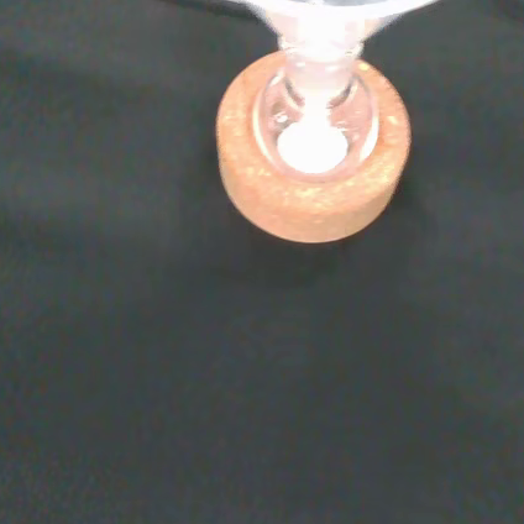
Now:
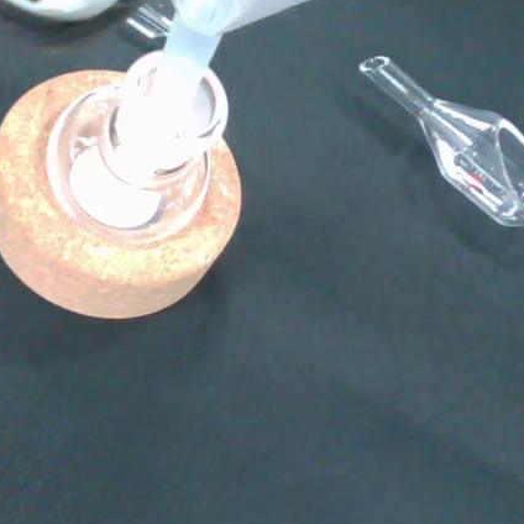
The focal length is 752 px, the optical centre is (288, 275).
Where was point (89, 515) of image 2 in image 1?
[357, 390]
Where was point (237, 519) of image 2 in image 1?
[474, 374]
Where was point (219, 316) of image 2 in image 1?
[417, 220]
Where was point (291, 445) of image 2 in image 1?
[505, 309]
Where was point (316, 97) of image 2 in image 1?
[457, 6]
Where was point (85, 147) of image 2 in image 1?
[278, 116]
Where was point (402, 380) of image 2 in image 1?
out of view
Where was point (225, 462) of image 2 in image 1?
[453, 333]
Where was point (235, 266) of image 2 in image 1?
[420, 175]
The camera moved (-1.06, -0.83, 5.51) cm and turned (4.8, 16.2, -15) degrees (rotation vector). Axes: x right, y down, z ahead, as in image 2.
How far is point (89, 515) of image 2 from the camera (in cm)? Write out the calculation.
Same point in image 1: (357, 390)
Lens distortion: small
Corrected for the turn = (357, 390) rotated by (-4.8, -16.2, 15) degrees = (102, 444)
Disparity in y = 444 - 515 = -71 px
Pixels from centre = 444 - 275 = 169 px
Depth = (focal length · move down - pixels from centre · move ahead) / disparity = (752 · (-0.83) - 169 · 5.51) / (-71) = (-624.16 - 931.19) / (-71) = -1555.35 / (-71) = 21.9 cm
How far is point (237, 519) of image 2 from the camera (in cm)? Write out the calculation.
Same point in image 1: (474, 374)
Lens distortion: small
Corrected for the turn = (474, 374) rotated by (-4.8, -16.2, 15) degrees = (221, 453)
Disparity in y = 453 - 519 = -66 px
Pixels from centre = 453 - 275 = 178 px
Depth = (focal length · move down - pixels from centre · move ahead) / disparity = (752 · (-0.83) - 178 · 5.51) / (-66) = (-624.16 - 980.78) / (-66) = -1604.94 / (-66) = 24.3 cm
